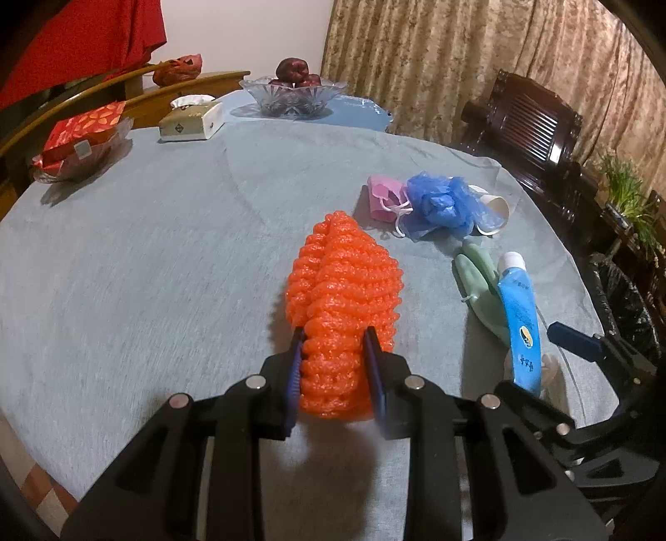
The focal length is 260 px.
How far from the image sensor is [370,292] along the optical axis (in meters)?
0.127

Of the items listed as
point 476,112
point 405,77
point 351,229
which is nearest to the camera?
point 351,229

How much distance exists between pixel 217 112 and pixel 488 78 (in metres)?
1.977

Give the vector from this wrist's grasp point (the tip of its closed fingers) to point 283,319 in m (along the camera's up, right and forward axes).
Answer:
(0.002, -0.036, 0.045)

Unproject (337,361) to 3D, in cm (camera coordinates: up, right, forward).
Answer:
(-3.5, 0.1, 9.6)

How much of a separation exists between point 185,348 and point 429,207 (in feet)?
0.772

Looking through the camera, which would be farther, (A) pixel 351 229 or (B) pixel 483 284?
(B) pixel 483 284

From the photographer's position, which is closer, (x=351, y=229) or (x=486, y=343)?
(x=351, y=229)

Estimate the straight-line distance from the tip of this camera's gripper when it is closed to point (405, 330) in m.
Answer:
0.072

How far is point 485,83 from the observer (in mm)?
1278

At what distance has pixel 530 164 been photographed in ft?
4.130

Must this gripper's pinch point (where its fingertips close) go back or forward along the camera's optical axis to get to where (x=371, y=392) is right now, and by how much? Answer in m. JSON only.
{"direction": "back", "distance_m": 0.042}

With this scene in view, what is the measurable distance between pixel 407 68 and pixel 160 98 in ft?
6.109

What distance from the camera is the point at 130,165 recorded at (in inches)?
12.51

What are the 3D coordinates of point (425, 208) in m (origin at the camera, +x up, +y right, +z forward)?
(0.061, 0.086, 0.229)

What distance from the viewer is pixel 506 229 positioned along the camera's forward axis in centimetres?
30.4

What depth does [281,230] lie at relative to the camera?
0.778ft

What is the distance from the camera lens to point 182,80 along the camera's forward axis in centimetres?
79.4

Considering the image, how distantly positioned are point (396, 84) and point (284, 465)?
2.409 metres

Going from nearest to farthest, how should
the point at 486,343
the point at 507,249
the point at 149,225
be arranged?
the point at 486,343
the point at 149,225
the point at 507,249

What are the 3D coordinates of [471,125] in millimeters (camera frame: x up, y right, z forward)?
(792, 735, 1070)

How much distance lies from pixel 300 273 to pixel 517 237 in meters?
0.327

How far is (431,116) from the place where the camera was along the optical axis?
174.9 cm

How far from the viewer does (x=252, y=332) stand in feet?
0.541

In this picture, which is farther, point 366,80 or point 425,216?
point 366,80

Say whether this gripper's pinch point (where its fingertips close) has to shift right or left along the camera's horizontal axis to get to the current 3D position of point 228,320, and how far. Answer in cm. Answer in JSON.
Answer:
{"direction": "left", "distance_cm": 7.5}
